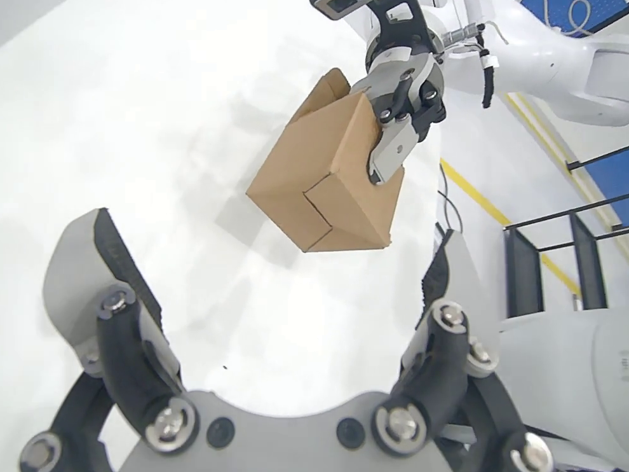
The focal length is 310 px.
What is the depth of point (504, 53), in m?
0.305
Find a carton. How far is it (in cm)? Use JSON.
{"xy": [325, 177], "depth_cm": 17.8}
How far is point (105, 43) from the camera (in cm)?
29.5
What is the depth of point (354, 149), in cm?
19.3
